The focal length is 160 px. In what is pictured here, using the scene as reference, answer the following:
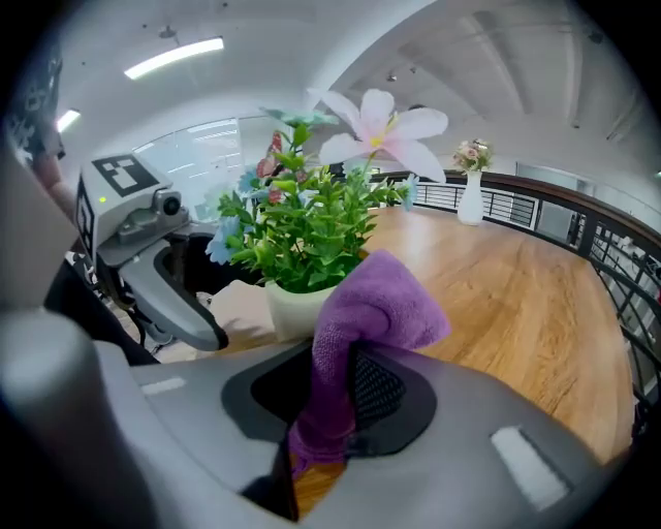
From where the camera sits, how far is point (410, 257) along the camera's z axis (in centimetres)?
29.7

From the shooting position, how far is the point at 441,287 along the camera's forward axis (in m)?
0.204

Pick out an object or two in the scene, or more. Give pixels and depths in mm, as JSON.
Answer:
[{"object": "purple cloth", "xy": [364, 311], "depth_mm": 95}]

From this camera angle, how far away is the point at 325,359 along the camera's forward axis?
3.44 inches

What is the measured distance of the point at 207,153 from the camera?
6.096ft

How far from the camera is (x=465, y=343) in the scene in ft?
0.393

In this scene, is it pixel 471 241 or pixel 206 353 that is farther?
pixel 471 241

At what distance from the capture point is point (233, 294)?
23.4 centimetres

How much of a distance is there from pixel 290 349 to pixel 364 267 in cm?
7.0

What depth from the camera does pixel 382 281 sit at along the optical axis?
100 millimetres

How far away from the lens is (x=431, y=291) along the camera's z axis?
0.199m

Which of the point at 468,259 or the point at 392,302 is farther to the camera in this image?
the point at 468,259

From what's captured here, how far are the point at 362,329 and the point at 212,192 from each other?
3142 mm

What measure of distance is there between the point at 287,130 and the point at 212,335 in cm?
359.1

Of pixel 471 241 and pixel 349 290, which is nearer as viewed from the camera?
pixel 349 290

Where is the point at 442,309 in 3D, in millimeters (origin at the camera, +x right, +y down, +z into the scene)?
(137, 60, 167)

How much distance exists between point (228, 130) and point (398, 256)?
3.304 metres

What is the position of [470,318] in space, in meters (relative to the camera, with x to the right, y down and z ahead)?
(0.164, 0.068, 0.145)
